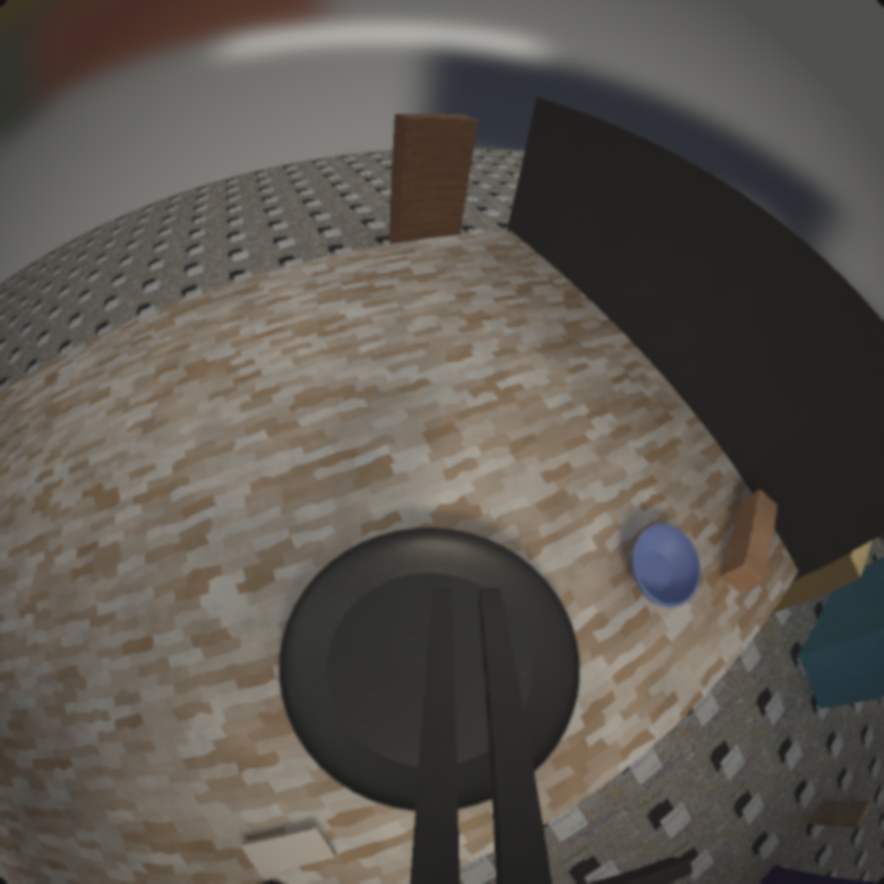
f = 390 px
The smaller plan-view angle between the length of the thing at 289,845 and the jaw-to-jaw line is 28°.
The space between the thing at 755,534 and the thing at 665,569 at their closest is 6.0 centimeters.
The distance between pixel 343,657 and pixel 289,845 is 20.0 centimeters.
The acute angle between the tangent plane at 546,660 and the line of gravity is 65°.
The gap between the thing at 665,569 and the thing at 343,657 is 8.4 centimeters.
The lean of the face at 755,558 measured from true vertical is 89°.
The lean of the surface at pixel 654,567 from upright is 90°.
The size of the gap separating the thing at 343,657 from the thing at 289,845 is 6.1 centimeters.
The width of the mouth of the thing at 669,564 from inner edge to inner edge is 8.8 centimeters.
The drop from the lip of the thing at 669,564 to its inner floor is 2.6 centimeters.
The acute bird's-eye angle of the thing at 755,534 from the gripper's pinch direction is 50°.
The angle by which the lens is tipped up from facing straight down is 34°.
